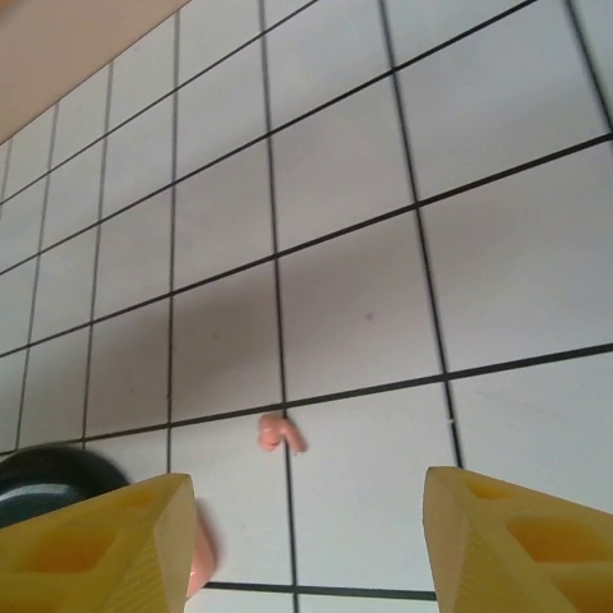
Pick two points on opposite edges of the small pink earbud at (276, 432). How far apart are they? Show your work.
Actual size ≈ 2.4 cm
Edge pixels: (260, 432), (300, 434)
Size in pixels = √((300 − 260)² + (434 − 432)²) = 40 px
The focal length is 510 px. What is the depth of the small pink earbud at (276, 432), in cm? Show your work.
Distance from the camera = focal length × actual size / size in pixels = 510 × 2.4 / 40 = 30.6 cm
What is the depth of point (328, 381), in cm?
29.4
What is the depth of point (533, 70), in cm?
27.0
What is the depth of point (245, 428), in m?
0.318
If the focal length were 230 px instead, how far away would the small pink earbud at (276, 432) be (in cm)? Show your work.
Distance from the camera = focal length × actual size / size in pixels = 230 × 2.4 / 40 = 13.8 cm
